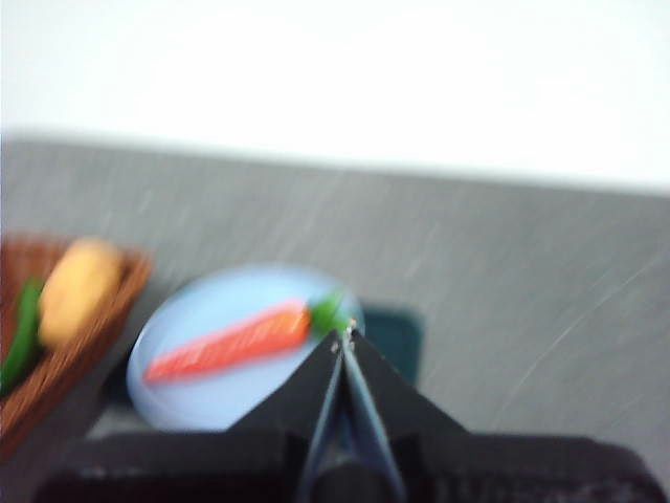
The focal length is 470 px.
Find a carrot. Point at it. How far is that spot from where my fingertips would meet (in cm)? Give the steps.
Where the fingertips would meet: pixel (347, 363), depth ≈ 12.3 cm
Carrot: pixel (231, 340), depth ≈ 41.9 cm
Forward = object depth − fingertip depth = 41.9 − 12.3 = 29.6 cm
Right of the fingertips ≈ -10.0 cm
Down from the fingertips ≈ 5.0 cm
Straight-line distance = √(forward² + right² + down²) = √(29.6² + (-10.0)² + 5.0²) = 31.6 cm
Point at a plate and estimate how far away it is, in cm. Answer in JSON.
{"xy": [210, 315], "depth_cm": 48.0}
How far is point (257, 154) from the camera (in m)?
0.852
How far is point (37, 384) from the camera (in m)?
0.347
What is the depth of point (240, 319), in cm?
48.2
